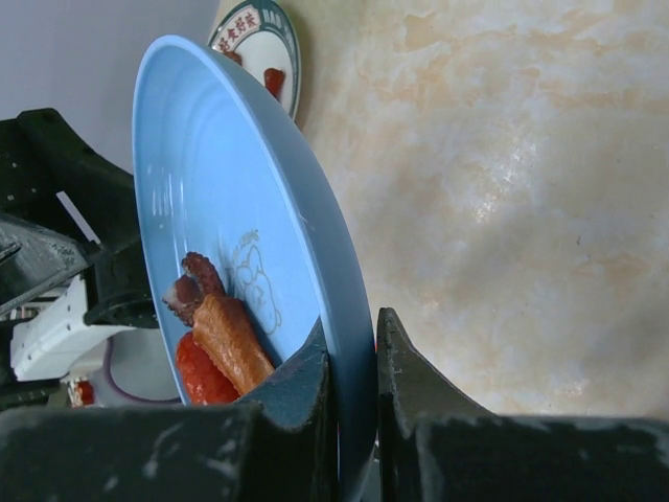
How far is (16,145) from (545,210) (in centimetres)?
32.6

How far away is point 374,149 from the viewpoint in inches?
14.95

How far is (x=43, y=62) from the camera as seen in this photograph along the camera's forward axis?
1.905 ft

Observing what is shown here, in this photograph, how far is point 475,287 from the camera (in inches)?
12.17

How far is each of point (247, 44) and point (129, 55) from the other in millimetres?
217

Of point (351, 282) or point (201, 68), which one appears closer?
point (351, 282)

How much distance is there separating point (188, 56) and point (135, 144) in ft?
0.27

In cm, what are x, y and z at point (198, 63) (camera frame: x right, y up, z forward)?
(-4.7, 6.5, 16.2)

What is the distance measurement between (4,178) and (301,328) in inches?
8.64

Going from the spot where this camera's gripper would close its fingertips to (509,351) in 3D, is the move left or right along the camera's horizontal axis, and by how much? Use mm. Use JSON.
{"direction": "right", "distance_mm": 107}

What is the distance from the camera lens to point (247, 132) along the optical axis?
16.9 centimetres

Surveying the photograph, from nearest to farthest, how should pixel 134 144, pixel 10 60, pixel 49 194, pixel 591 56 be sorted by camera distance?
1. pixel 134 144
2. pixel 591 56
3. pixel 49 194
4. pixel 10 60

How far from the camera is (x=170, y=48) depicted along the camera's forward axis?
158 millimetres

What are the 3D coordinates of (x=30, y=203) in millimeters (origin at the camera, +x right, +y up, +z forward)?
(-181, 29, 286)

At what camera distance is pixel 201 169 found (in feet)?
0.69

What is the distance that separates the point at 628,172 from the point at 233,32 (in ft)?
1.44

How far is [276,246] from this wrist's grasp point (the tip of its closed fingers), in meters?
0.05

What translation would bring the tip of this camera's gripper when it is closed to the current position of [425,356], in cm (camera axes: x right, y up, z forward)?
(6.0, -5.8, 19.0)

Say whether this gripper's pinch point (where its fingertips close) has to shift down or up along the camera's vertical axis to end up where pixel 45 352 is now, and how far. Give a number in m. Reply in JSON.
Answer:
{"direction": "down", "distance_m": 0.087}

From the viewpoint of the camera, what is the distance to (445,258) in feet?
1.07

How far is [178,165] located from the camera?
22.2 centimetres

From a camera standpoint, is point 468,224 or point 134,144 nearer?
point 134,144

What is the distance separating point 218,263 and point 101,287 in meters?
0.26

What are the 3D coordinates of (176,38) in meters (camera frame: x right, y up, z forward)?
(-0.050, 0.067, 0.148)

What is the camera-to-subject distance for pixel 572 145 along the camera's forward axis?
263 mm

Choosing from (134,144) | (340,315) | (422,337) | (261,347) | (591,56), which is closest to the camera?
(340,315)

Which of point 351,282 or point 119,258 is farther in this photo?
point 119,258
